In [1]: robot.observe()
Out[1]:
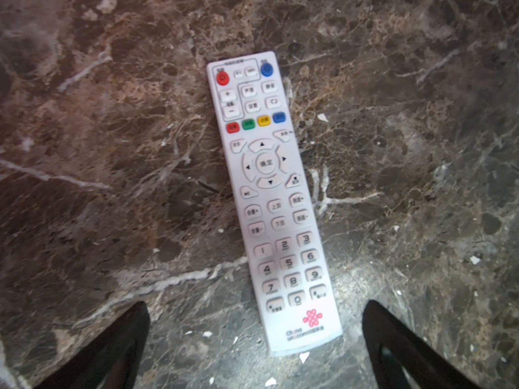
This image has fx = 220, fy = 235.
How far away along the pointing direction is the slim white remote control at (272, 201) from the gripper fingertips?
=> roughly 6.2cm
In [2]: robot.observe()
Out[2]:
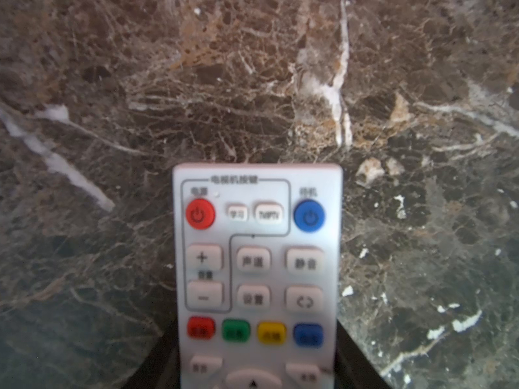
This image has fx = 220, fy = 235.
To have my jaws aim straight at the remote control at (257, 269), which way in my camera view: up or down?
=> up
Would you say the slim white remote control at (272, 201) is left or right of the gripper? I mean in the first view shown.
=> right
